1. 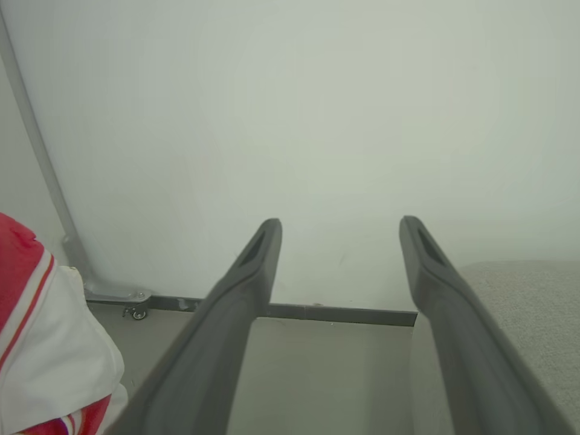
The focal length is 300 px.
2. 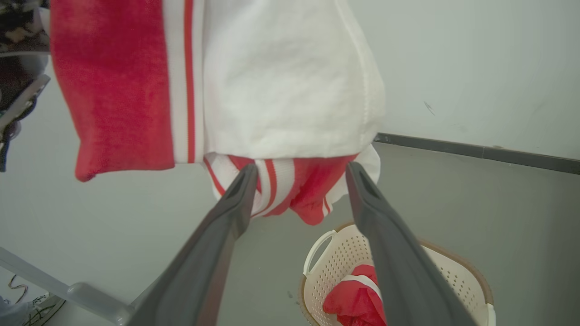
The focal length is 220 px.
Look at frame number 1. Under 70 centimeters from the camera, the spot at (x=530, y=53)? yes
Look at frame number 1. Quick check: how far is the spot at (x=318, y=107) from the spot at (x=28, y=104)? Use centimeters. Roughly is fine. 73
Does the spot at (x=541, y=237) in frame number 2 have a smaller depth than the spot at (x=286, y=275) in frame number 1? yes
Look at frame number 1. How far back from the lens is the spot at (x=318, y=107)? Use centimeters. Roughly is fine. 61
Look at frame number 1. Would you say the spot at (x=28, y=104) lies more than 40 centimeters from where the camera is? yes
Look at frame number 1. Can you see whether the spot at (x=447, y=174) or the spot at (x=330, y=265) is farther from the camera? spot at (x=330, y=265)
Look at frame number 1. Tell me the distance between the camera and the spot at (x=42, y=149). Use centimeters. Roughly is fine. 84
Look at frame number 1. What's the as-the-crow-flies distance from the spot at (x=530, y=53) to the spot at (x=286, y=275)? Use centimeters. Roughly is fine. 70
